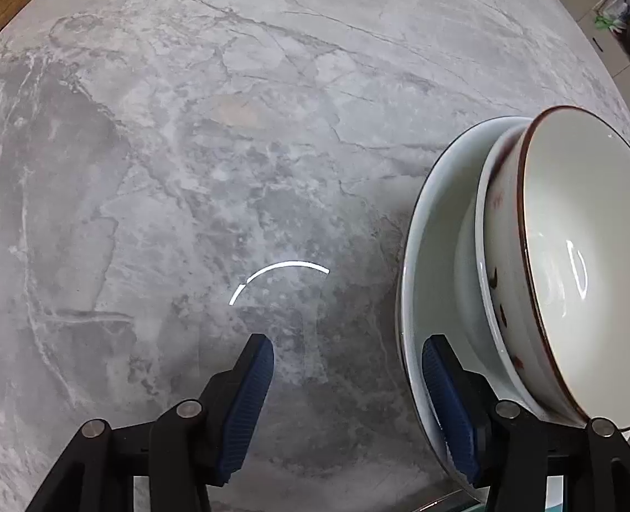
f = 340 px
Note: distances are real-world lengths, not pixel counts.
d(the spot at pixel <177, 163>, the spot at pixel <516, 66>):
26 cm
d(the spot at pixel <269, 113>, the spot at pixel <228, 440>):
14 cm
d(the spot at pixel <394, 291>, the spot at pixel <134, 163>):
14 cm
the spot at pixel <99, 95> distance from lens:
15 cm
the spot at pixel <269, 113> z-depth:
16 cm
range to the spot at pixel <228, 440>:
7 cm
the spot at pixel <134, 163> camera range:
14 cm
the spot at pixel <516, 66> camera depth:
21 cm
